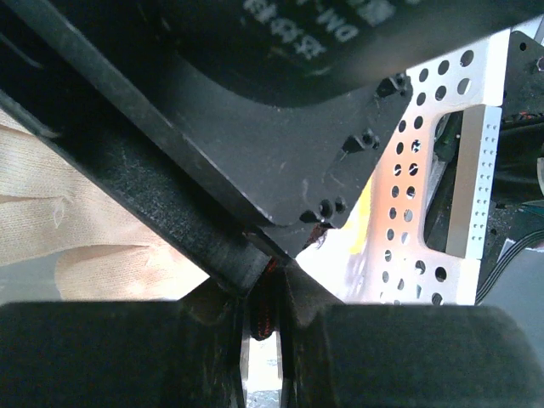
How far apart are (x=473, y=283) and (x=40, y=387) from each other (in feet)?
0.64

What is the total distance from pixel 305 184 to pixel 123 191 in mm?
35

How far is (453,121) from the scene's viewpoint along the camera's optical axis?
24.6 cm

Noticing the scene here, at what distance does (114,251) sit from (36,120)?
136 mm

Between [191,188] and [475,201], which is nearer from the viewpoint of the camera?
[191,188]

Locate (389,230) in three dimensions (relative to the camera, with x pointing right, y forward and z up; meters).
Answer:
(0.085, 0.227, -0.016)

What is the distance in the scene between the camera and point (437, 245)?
0.26 m

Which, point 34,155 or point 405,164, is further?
point 405,164

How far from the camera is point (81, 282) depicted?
0.18 meters

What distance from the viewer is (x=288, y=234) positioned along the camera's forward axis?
0.07 meters

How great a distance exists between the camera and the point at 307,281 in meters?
0.10

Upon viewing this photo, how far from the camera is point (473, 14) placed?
3.2 centimetres

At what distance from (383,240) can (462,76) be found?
110mm

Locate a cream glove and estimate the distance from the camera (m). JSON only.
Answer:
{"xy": [51, 204], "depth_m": 0.163}

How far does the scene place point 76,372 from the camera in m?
0.03

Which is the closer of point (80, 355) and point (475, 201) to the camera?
point (80, 355)

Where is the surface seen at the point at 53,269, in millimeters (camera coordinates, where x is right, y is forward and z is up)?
(-127, 198, -37)

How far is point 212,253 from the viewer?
0.250ft
